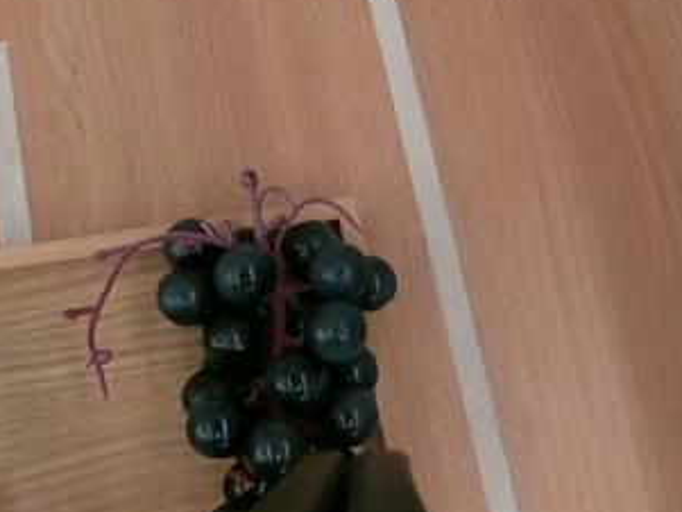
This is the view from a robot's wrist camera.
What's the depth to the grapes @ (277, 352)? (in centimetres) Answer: 30.5
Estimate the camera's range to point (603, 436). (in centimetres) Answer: 35.5
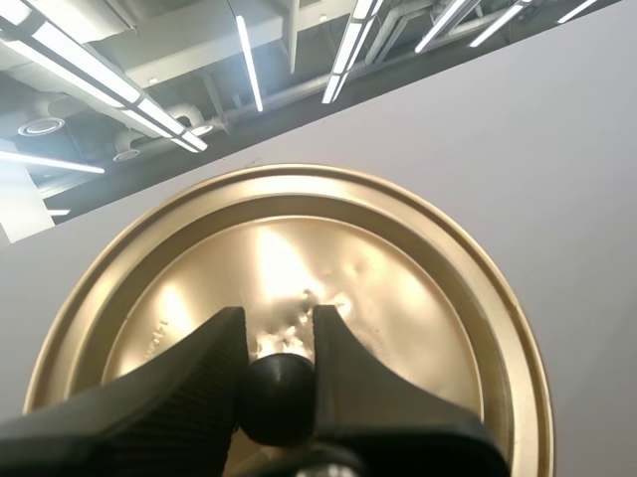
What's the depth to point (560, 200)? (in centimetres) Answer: 50.3
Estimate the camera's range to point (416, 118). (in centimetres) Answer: 47.2
